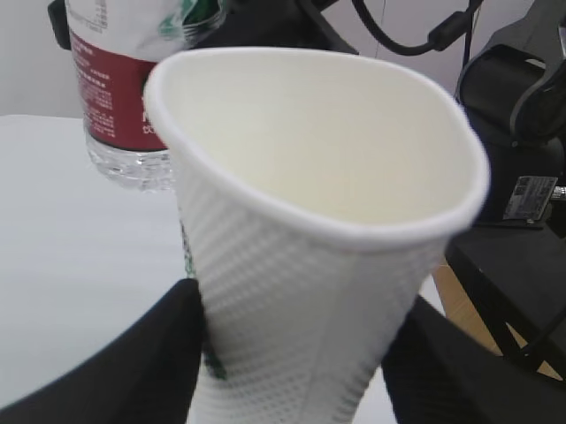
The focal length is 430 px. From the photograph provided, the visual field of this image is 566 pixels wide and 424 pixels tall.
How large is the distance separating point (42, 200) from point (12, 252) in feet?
0.296

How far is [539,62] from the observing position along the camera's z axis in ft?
1.248

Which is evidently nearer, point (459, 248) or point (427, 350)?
point (427, 350)

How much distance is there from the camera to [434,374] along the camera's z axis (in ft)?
0.267

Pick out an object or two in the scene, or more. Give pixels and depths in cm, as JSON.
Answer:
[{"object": "cup", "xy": [326, 265], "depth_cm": 6.8}]

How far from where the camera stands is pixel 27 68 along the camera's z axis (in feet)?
2.291

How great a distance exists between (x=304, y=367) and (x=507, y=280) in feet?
1.240

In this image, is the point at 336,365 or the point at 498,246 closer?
the point at 336,365

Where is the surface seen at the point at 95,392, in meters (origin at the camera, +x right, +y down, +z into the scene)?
(-0.029, 0.031, 0.069)

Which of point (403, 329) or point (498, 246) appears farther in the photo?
point (498, 246)

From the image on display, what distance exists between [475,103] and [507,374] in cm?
38.8

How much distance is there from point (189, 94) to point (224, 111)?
0.014 m

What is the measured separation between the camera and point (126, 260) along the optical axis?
0.419 metres

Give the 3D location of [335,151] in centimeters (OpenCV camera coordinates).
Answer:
(1.5, -1.3, 12.5)

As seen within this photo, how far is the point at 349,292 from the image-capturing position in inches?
2.85

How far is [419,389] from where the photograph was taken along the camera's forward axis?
0.294 feet

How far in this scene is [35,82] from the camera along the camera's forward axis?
28.21 inches

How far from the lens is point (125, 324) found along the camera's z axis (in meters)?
0.356
